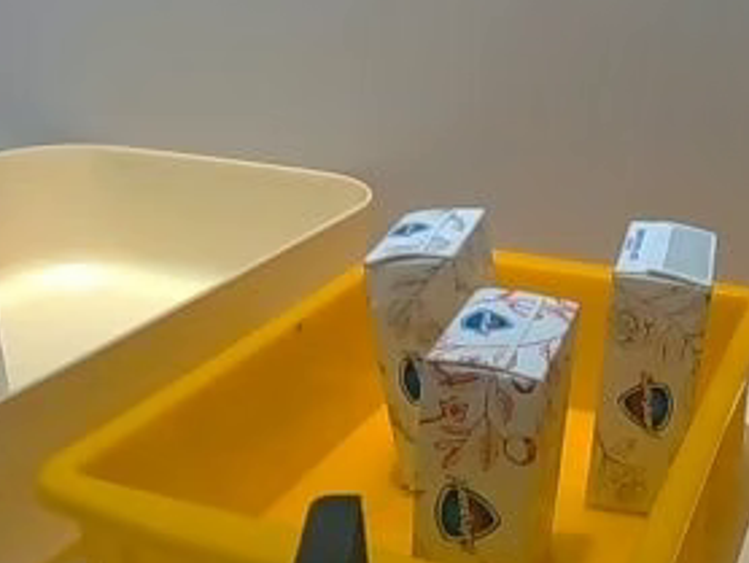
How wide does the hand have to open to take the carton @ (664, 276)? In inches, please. 1.3 inches
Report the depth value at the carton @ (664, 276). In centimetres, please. 37.0 centimetres
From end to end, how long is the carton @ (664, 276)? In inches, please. 4.3 inches
